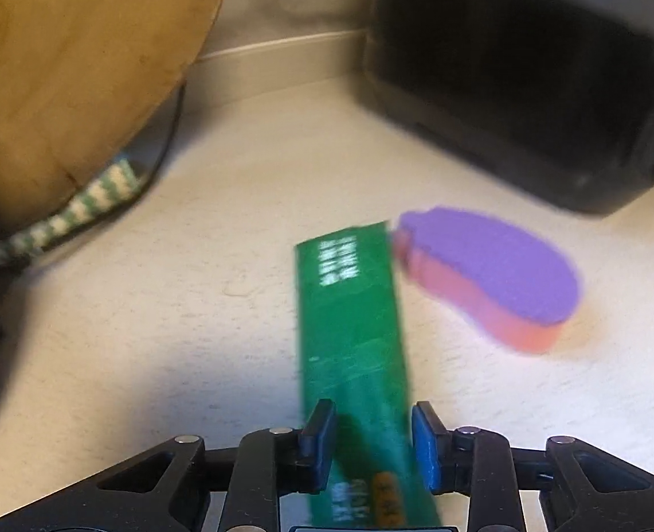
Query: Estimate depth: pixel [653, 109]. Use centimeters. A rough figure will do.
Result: I'd estimate 25 cm.
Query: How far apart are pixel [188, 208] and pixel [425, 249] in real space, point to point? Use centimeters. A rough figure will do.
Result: Approximately 18 cm.
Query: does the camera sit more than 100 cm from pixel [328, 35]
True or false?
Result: False.
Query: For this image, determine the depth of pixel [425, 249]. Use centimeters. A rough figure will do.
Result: Maybe 24 cm.
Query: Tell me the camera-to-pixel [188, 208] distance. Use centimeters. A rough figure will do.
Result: Close to 31 cm.
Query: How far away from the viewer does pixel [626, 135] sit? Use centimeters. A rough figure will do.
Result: 27 cm.
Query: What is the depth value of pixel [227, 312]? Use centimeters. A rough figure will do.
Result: Around 24 cm.
